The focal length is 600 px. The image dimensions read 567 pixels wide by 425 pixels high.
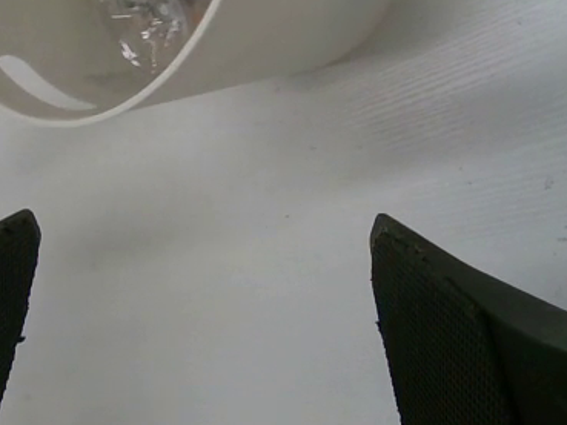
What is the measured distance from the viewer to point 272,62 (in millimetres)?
298

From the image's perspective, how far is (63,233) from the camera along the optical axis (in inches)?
23.65

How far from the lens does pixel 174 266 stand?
545 millimetres

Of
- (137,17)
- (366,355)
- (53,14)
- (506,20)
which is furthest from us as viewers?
(366,355)

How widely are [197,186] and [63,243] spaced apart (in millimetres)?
183

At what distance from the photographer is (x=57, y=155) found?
0.58m

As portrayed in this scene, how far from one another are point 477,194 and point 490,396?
1.145ft

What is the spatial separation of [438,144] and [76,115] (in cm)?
26.2

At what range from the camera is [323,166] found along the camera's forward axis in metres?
0.46

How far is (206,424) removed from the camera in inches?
22.40

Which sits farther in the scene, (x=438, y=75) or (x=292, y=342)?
(x=292, y=342)

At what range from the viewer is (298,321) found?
0.50 meters

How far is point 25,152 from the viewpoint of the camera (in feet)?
1.97

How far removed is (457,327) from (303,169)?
37.5cm

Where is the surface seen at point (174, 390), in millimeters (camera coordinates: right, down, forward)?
(-104, 168, 579)

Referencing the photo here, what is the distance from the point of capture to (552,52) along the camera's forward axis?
37.8 centimetres

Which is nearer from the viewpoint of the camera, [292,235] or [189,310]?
[292,235]

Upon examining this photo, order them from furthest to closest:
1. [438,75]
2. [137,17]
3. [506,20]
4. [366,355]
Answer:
[366,355]
[438,75]
[506,20]
[137,17]

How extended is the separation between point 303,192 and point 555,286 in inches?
7.21

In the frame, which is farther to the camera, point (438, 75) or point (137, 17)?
point (438, 75)

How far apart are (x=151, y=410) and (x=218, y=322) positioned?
13.7 centimetres

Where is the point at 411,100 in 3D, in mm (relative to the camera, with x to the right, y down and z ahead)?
(88, -78, 421)

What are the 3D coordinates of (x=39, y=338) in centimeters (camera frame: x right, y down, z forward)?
(-26.9, 13.9, 65.2)
